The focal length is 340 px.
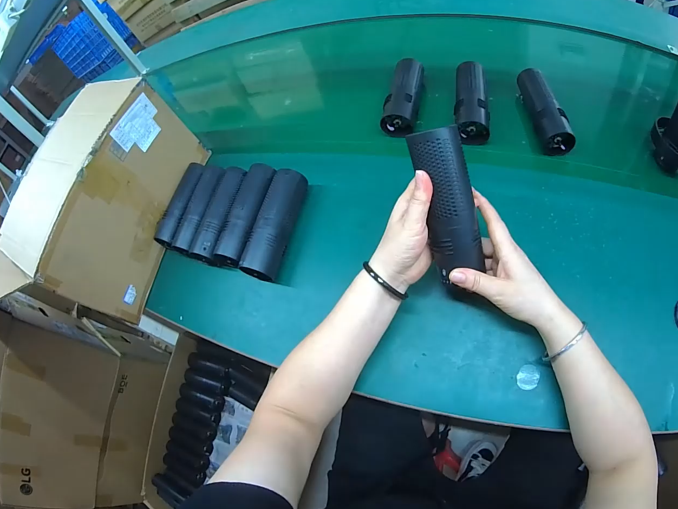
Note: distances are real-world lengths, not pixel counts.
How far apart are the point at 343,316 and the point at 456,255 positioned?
13.3 cm

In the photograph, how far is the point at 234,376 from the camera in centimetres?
90.3

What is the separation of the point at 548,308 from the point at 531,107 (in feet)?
1.11

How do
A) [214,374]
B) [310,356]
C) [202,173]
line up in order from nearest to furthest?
[310,356] → [202,173] → [214,374]

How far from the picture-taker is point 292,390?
335mm

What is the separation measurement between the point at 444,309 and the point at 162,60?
56.82 inches

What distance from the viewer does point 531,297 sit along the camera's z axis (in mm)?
286

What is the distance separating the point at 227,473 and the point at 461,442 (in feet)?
2.97

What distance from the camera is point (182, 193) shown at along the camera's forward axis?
556 mm

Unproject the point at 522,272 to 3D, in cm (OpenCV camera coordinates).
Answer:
(18.1, 1.9, 29.5)

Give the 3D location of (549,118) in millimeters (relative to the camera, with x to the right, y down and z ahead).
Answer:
(310, -201, 393)

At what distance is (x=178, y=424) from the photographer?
0.89m

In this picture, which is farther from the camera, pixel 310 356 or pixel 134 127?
pixel 134 127

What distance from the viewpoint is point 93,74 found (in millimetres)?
1561

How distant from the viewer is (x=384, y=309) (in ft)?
1.15

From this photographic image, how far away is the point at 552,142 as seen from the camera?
0.40 m

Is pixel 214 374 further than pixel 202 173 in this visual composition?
Yes

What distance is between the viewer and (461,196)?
0.30 meters

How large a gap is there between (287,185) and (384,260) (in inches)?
8.77

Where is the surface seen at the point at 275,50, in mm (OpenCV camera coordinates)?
(-353, -1074, 1512)

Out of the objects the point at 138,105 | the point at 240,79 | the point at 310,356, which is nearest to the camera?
the point at 310,356

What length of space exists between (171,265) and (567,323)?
0.60 metres

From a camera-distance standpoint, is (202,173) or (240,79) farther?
(240,79)
